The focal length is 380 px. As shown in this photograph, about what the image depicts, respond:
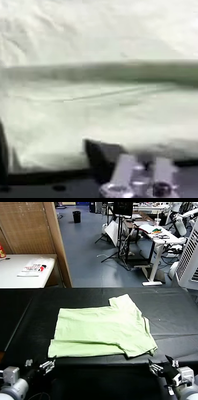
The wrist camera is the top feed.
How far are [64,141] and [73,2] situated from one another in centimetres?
19.3

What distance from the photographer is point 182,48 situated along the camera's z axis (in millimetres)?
394

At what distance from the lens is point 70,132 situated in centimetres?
28.8

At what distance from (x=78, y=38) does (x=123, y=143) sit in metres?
0.12

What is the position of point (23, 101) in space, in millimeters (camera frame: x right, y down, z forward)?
(-59, 2, 297)

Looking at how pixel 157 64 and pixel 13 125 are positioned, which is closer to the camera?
pixel 13 125

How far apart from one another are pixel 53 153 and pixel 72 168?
0.02 m

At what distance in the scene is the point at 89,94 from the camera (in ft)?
1.05

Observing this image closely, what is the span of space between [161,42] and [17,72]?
0.507 feet

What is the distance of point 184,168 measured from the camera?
0.31 metres

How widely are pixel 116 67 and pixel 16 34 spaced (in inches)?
3.94

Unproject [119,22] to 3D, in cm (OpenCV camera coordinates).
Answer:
(2.1, -7.9, 40.6)

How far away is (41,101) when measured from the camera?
30.2 centimetres

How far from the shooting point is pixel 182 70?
0.36 meters

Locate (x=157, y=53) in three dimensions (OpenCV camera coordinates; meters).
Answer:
(0.054, -0.043, 0.379)

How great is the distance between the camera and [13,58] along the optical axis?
0.33 meters

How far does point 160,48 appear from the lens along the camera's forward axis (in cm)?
38.7

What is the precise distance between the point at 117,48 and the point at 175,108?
7.9 centimetres

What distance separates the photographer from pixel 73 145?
281mm
